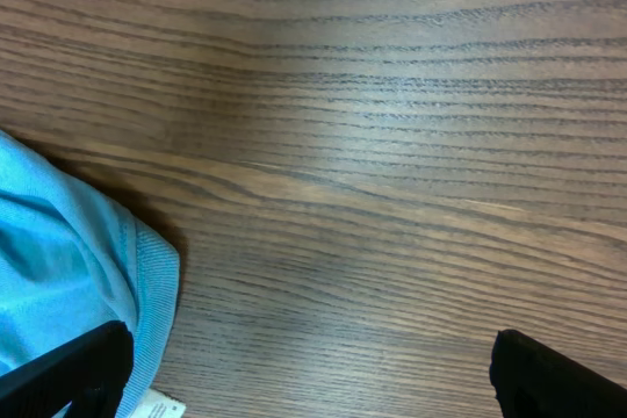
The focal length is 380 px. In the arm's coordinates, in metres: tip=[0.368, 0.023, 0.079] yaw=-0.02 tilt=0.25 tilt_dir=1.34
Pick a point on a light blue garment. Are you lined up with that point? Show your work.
Light blue garment: at (59, 266)
Going straight down, the gripper lands at: (302, 241)
Gap right in the picture ≈ -0.110 m
Gap up in the picture ≈ -0.008 m
Picture right, in the arm's axes = (cos(yaw), sin(yaw)) = (cos(-0.02), sin(-0.02)) = (1.000, -0.020)
Picture up, in the arm's axes = (-sin(yaw), cos(yaw)) = (0.020, 1.000)
Move = gap right × picture right + gap up × picture up = -0.110 × (1.000, -0.020) + (-0.008) × (0.020, 1.000) = (-0.110, -0.006) m
Goal = tip + move = (0.368, 0.023) + (-0.110, -0.006) = (0.258, 0.017) m
Distance to move = √((-0.110)² + (-0.006)²) = 0.110 m
Lined up (within 0.02 m)? 0.110 ≥ 0.02, so no
